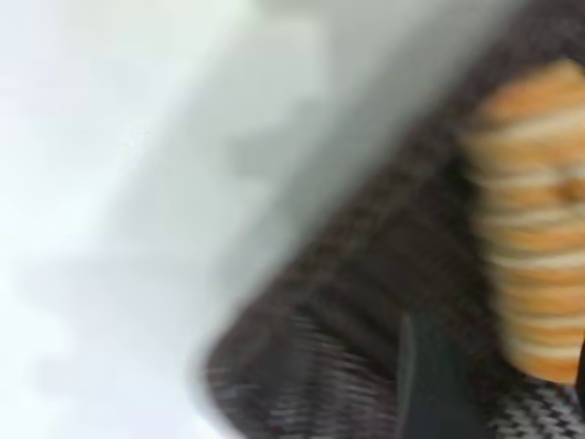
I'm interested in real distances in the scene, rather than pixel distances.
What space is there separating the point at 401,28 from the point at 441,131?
0.056 metres

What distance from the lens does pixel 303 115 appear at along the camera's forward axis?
0.300 meters

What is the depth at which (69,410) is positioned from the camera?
0.377 meters

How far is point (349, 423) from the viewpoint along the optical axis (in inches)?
13.97

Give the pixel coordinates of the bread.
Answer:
(535, 219)

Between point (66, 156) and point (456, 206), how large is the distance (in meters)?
0.218

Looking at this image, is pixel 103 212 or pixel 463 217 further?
pixel 103 212

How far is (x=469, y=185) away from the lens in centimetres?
29.8

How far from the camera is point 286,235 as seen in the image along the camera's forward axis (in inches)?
12.77

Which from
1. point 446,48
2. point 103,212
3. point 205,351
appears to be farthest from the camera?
point 205,351

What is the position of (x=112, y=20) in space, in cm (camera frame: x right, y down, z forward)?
(-9.4, -10.5, 28.8)

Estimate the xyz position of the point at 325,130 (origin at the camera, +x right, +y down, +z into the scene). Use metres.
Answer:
(0.015, -0.052, 0.302)

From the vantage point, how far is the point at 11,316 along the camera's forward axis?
0.355 metres

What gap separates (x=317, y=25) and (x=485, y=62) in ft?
0.284

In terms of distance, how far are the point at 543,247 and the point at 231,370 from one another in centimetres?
19.7

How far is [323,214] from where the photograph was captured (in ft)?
1.046

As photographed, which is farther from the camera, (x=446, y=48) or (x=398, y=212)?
(x=398, y=212)

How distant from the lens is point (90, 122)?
0.308m
